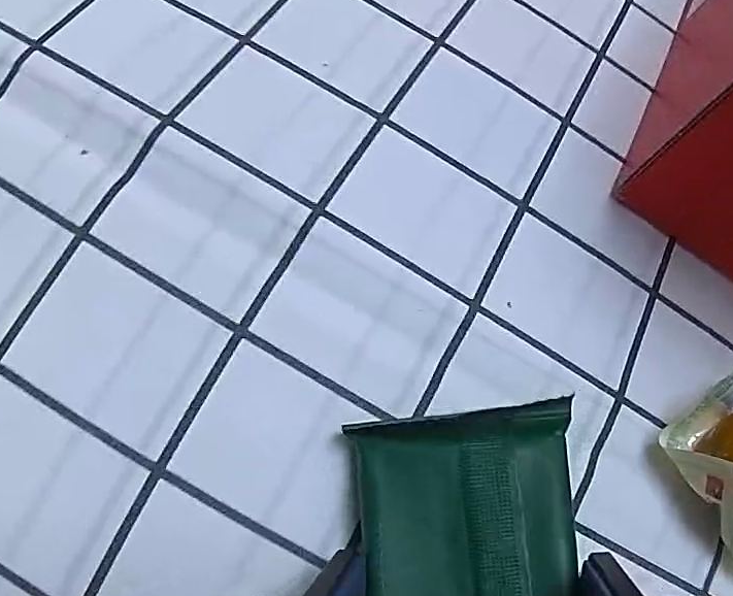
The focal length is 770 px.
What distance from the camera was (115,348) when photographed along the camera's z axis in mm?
173

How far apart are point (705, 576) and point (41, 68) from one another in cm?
23.1

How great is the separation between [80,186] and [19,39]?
0.175 ft

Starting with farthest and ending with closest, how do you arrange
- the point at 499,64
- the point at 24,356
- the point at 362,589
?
the point at 499,64 > the point at 24,356 > the point at 362,589

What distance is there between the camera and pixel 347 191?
20.3 cm

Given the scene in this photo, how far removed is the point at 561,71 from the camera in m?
0.241

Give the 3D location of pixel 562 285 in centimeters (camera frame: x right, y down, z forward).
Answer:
(5.4, -0.4, 20.9)

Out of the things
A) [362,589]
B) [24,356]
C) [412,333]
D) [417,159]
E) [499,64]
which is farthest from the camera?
[499,64]

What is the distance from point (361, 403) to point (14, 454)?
0.083 meters

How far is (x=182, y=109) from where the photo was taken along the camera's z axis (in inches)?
7.89

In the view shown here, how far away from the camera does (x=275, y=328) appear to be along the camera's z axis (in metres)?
0.184

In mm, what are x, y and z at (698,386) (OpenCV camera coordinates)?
(96, 25, 209)

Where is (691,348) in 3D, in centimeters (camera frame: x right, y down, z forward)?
(9.5, 1.4, 21.4)

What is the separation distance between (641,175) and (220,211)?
11.8 cm

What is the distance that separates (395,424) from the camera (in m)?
0.167

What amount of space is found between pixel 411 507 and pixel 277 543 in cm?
3.3

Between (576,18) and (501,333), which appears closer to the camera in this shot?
(501,333)

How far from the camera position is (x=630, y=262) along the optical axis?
0.219 metres

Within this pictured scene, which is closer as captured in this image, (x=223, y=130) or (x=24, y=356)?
(x=24, y=356)

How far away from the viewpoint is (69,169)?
0.611 ft

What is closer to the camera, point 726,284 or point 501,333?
point 501,333

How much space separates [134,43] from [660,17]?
0.625 ft

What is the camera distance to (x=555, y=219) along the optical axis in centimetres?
21.7
